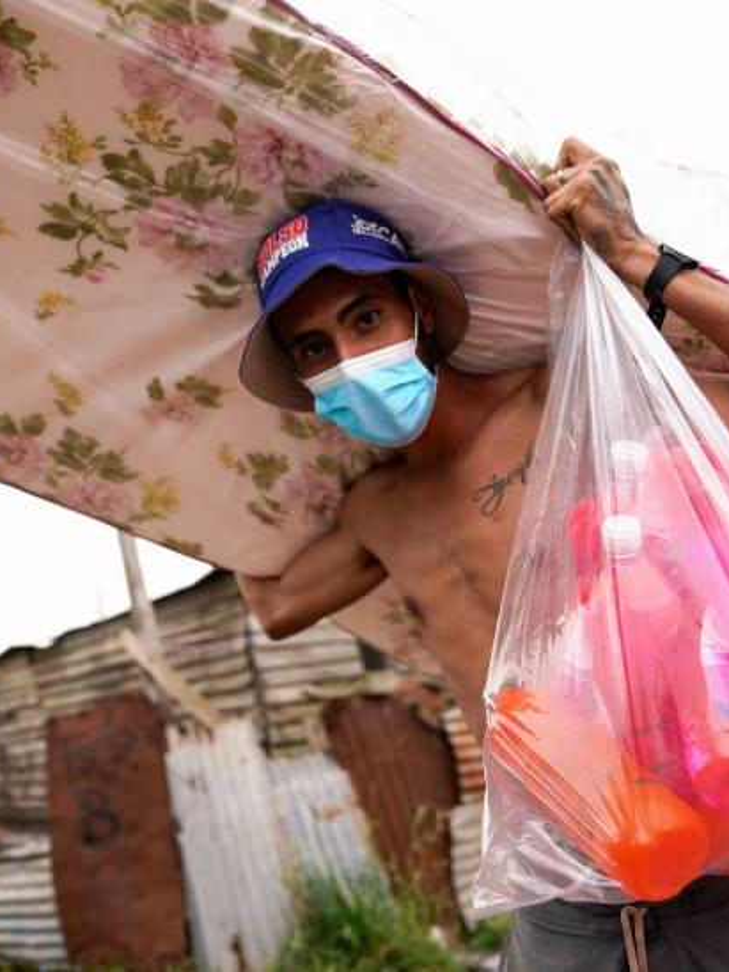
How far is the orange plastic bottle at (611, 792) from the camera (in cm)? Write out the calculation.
Edge pixels: (500, 690), (692, 882)
Real size ≈ 30.0 cm
Size in pixels = √((692 - 500)² + (882 - 690)²) = 272 px
Focal length ≈ 970 px
Distance = focal length · real size / size in pixels = 970 · 30.0 / 272 = 107.0 cm
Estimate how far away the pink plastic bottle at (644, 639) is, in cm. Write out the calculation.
Edge pixels: (635, 515), (653, 778)
Real size ≈ 29.9 cm
Size in pixels = √((653 - 635)² + (778 - 515)²) = 264 px
Distance = focal length · real size / size in pixels = 970 · 29.9 / 264 = 109.9 cm
